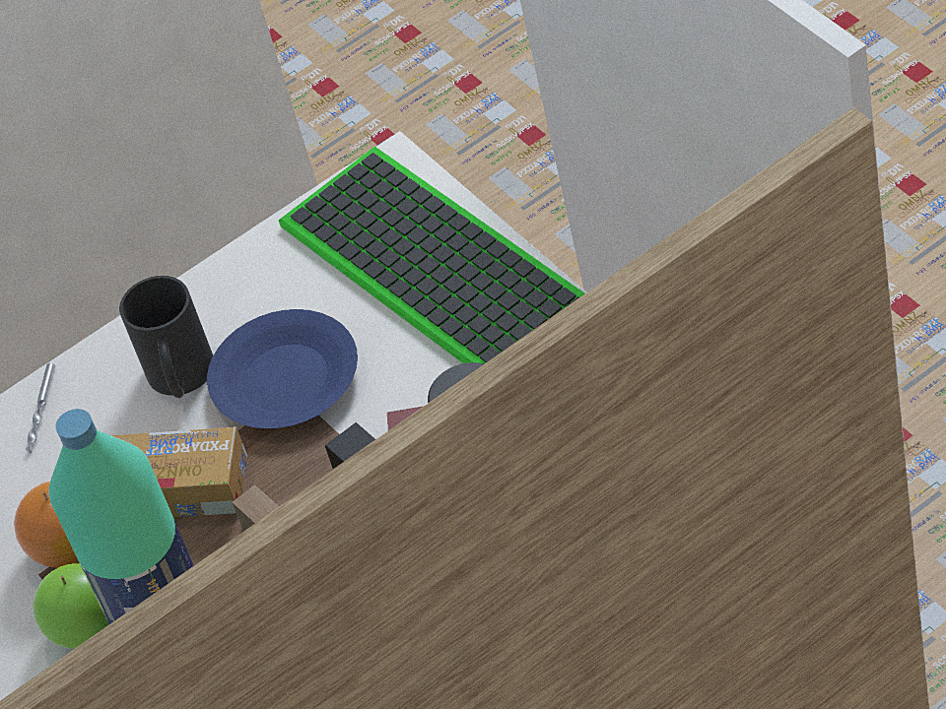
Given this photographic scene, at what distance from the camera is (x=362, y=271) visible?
2740mm

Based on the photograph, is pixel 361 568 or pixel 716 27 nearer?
pixel 361 568

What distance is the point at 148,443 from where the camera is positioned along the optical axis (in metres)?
2.60

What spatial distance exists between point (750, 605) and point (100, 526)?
1.761ft

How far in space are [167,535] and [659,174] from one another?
0.74m

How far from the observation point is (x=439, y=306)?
8.835 feet

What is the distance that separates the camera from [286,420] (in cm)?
263.1

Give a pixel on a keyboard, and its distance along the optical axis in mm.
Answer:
(428, 258), 2732 mm

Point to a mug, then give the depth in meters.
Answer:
(167, 335), 2.633 meters

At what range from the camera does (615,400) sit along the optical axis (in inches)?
79.57

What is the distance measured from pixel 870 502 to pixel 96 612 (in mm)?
686

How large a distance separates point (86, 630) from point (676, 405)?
0.67m

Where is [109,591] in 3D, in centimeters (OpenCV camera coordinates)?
(-30.8, 20.1, 238.4)

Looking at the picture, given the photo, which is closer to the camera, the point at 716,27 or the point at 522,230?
the point at 716,27

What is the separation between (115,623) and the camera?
184.9 cm

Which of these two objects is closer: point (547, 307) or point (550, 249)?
point (547, 307)

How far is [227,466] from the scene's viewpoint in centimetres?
256.9

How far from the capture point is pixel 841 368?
7.158ft

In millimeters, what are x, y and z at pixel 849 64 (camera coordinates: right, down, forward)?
(318, -245, 2375)
